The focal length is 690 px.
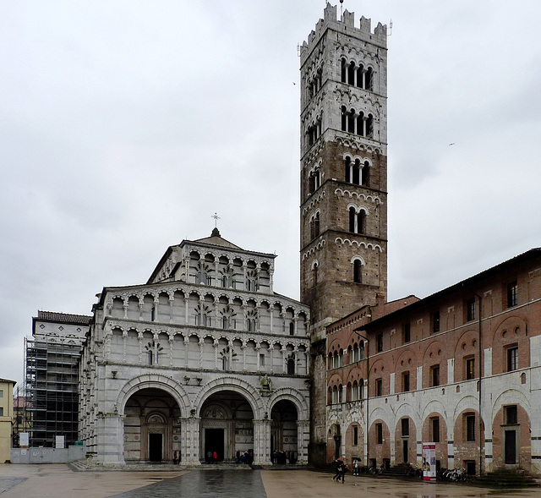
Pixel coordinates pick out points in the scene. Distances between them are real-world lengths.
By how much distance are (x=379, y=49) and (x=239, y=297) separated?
88.8 ft

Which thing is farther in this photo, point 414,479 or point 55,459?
point 55,459

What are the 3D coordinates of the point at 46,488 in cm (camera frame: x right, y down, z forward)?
(-997, 1067, 3067)

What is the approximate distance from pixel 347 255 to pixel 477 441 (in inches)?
957

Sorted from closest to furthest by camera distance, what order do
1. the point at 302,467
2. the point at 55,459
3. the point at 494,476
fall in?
1. the point at 494,476
2. the point at 302,467
3. the point at 55,459

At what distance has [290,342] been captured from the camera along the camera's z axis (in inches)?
2255

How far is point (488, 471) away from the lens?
34.1m

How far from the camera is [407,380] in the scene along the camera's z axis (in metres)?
43.2

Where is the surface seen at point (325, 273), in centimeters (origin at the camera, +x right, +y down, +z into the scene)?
(455, 202, 5656)

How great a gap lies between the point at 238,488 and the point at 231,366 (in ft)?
79.5

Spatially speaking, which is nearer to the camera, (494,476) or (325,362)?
(494,476)

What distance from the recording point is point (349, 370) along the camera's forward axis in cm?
5091

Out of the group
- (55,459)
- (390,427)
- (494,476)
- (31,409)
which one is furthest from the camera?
(31,409)

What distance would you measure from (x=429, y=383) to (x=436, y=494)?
44.2 feet

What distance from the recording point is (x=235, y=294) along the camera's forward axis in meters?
56.2

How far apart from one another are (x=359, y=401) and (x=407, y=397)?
6.85 metres

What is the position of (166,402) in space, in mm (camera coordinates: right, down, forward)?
(-8340, 12222, 54938)

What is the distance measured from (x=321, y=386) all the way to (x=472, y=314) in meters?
21.2

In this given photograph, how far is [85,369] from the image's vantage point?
63812mm

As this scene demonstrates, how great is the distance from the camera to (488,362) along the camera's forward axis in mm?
35031

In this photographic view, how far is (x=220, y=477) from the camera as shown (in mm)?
39875

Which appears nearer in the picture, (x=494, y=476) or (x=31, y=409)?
(x=494, y=476)

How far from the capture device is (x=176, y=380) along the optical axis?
5238 centimetres
